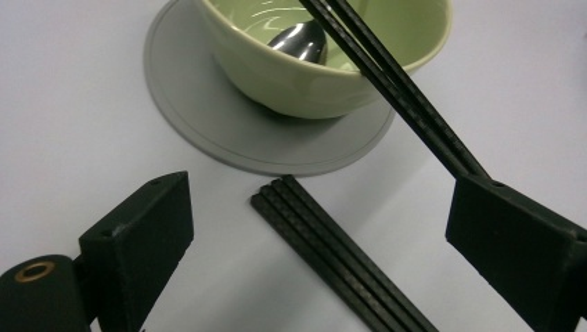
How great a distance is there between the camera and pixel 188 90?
16.5 centimetres

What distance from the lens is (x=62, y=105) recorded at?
0.496 feet

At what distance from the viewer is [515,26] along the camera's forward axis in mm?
271

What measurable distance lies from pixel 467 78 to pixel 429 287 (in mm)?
162

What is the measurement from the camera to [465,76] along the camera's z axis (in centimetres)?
22.7

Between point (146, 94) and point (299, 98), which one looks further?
point (146, 94)

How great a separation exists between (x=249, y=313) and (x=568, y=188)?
0.221 meters

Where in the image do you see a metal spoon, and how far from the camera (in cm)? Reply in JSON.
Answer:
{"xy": [301, 42], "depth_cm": 15.6}

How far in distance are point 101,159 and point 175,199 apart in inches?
3.46

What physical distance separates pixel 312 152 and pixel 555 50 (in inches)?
10.47

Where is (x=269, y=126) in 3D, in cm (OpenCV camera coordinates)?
(-1.3, -2.1, 16.6)

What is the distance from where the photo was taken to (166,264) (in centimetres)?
7.7

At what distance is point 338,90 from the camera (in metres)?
0.119

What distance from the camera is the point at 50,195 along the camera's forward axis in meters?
0.132

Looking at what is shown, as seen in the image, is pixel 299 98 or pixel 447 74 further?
pixel 447 74

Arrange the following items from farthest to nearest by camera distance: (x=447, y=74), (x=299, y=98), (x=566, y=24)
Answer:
(x=566, y=24) > (x=447, y=74) > (x=299, y=98)

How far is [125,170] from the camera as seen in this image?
0.144 metres

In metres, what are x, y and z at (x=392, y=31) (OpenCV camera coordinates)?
(0.057, -0.077, 0.170)
